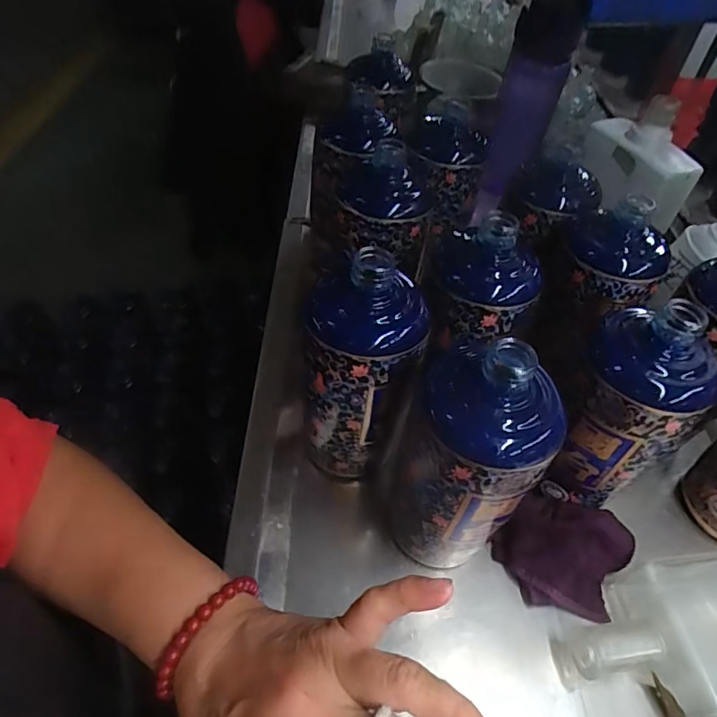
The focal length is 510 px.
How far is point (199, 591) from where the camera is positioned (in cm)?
27.0

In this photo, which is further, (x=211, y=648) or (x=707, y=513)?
(x=707, y=513)

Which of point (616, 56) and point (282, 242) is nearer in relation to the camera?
point (282, 242)

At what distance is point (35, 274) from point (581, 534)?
1.495 m

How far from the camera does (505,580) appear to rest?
0.370m

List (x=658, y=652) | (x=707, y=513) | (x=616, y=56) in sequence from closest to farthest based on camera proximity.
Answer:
(x=658, y=652), (x=707, y=513), (x=616, y=56)

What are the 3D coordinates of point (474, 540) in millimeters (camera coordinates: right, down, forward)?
(73, 114, 323)

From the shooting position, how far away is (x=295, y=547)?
0.500m

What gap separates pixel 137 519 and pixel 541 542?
0.892ft

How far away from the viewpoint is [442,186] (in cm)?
47.6

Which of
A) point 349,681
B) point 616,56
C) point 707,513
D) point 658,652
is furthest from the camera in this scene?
point 616,56

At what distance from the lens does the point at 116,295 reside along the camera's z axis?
121.7 cm

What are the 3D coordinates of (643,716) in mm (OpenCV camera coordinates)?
(180, 227, 325)

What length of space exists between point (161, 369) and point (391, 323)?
83.7cm

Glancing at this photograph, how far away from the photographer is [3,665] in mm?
217

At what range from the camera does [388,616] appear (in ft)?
0.742

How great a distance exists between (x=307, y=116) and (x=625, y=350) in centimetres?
69.2

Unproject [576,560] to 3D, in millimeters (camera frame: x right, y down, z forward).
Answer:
(152, 140, 357)

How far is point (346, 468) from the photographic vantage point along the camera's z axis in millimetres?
396

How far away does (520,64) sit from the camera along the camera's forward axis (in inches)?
25.06

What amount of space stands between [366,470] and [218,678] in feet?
0.633

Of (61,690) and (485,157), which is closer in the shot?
(61,690)

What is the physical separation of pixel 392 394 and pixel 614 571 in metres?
0.219
